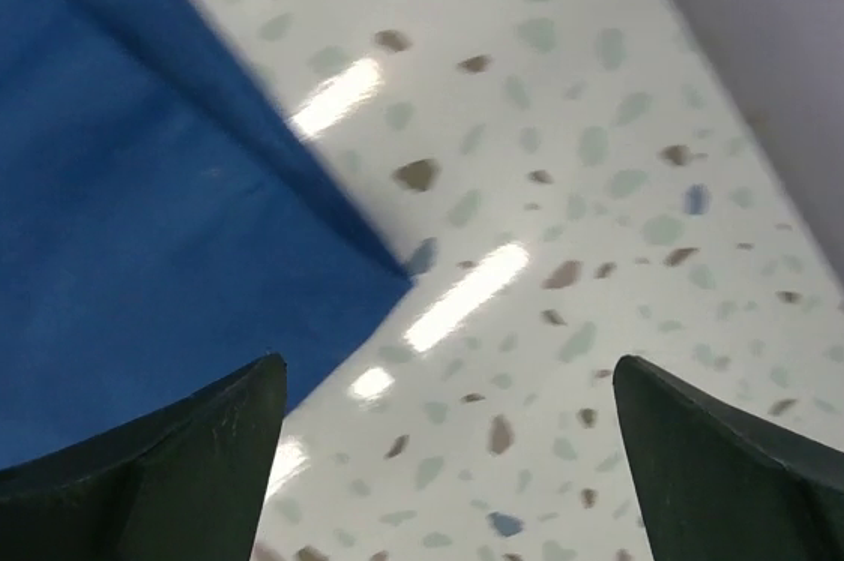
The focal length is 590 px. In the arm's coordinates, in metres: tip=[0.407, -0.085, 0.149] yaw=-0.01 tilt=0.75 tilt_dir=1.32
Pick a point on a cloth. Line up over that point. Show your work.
Cloth: at (129, 186)
Where the gripper would land: (393, 298)
Error right in the image ≈ -0.108 m
Error up in the image ≈ 0.050 m
Image right, in the arm's axes = (cos(yaw), sin(yaw)) = (cos(-0.01), sin(-0.01)) = (1.000, -0.010)
Image up, in the arm's axes = (-sin(yaw), cos(yaw)) = (0.010, 1.000)
Move = error right × image right + error up × image up = -0.108 × (1.000, -0.010) + 0.050 × (0.010, 1.000) = (-0.107, 0.051) m
Target = tip + move = (0.407, -0.085) + (-0.107, 0.051) = (0.300, -0.034) m
Length of the move = √((-0.107)² + 0.051²) = 0.119 m
Lined up before the move (within 0.02 m)? 0.119 ≥ 0.02, so no
